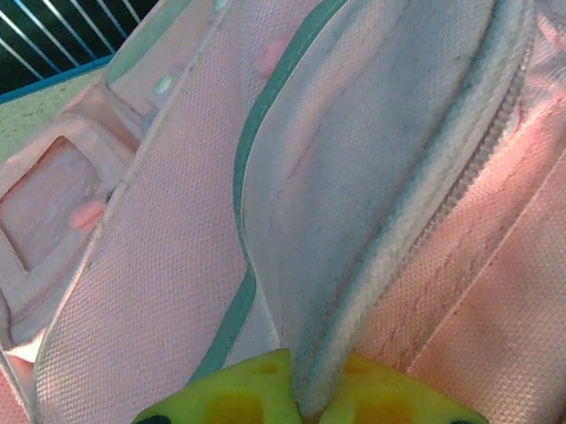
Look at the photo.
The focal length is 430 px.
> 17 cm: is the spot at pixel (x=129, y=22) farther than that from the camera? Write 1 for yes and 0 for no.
1
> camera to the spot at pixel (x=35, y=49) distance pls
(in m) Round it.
Around 0.39 m.
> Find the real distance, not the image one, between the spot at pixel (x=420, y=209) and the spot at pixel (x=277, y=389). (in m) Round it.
0.04 m or so.
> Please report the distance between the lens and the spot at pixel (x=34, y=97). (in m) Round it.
The spot at pixel (x=34, y=97) sits about 0.40 m away.
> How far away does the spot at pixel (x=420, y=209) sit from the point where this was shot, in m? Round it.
Roughly 0.07 m.
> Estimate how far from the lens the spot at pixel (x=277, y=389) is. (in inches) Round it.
3 in, roughly.
